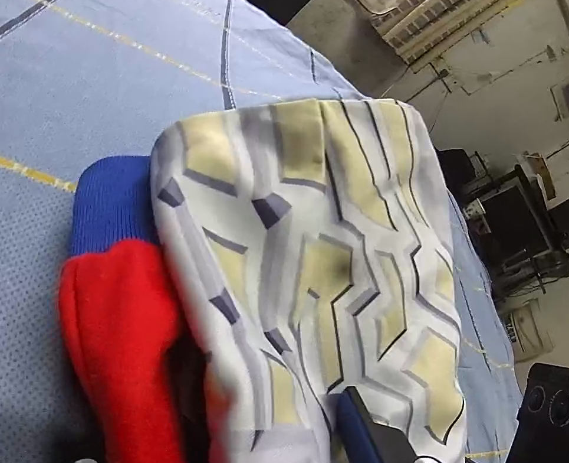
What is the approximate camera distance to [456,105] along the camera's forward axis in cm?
152.4

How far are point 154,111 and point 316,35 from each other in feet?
4.151

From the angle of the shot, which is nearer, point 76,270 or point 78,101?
point 76,270

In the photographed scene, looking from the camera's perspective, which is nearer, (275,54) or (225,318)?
(225,318)

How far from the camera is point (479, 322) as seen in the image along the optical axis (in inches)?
20.77

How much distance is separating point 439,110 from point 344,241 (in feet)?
5.548

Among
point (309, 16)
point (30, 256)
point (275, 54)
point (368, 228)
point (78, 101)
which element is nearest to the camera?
point (30, 256)

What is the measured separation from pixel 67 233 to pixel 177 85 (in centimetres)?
15.5

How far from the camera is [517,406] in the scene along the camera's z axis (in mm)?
510

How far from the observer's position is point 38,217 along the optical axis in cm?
11.9

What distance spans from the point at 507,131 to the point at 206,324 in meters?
2.017

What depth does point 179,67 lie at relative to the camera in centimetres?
25.7

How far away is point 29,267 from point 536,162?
6.490ft

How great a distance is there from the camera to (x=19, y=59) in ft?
0.484

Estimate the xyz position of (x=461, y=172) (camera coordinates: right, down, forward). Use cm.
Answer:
(79.7, -29.9, 150.6)

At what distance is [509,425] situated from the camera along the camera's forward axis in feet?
1.478

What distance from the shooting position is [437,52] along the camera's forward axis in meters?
1.166

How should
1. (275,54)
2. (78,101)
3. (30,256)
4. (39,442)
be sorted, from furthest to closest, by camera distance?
(275,54)
(78,101)
(30,256)
(39,442)

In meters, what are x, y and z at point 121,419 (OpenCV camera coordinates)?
(-0.037, 0.041, 0.068)

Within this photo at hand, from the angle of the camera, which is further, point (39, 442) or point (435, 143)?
point (435, 143)

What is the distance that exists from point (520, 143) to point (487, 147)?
0.696 ft

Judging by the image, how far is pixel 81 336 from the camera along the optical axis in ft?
0.254

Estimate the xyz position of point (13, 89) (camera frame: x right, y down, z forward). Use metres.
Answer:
(-0.131, -0.081, 0.137)
